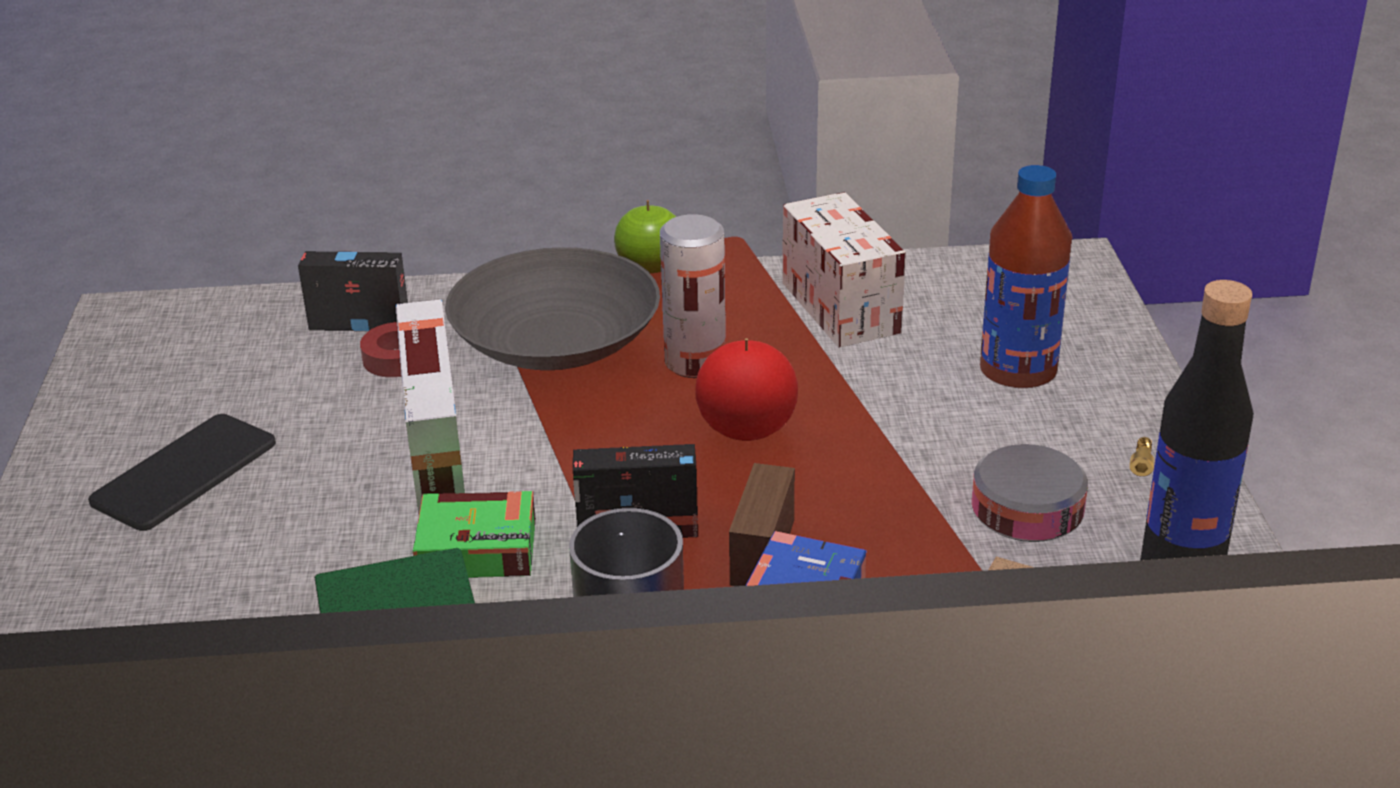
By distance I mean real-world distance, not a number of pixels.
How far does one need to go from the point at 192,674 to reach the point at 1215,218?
277.4cm

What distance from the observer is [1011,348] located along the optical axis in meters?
1.454

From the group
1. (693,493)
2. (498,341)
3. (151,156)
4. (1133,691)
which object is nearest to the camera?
(1133,691)

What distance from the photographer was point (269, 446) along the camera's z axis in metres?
1.417

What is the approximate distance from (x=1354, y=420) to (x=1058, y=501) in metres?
1.827

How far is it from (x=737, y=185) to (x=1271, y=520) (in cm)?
142.1

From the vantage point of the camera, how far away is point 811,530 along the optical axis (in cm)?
131.5

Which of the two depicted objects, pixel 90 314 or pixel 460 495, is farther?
pixel 90 314

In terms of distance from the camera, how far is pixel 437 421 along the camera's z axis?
4.261 feet

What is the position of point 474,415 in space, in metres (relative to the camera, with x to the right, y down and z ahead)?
(-0.188, 0.018, 1.456)

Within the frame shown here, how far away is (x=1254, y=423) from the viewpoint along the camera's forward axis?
9.551ft

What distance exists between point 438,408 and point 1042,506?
45.4cm

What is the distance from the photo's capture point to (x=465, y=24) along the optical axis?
4466 millimetres

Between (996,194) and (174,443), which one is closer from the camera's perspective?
(174,443)

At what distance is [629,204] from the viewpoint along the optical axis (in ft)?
11.865

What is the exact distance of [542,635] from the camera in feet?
2.094

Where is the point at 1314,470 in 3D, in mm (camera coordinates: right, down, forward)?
(985, 123, 2798)
